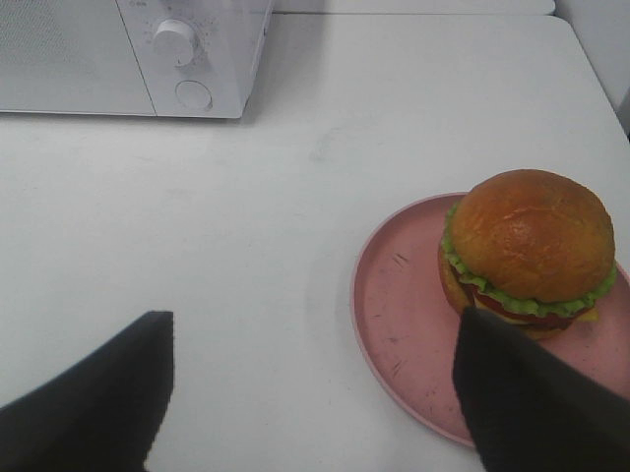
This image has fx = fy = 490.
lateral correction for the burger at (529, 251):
Right
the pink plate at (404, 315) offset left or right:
7.3 cm to the right
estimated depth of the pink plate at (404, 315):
38.1 cm
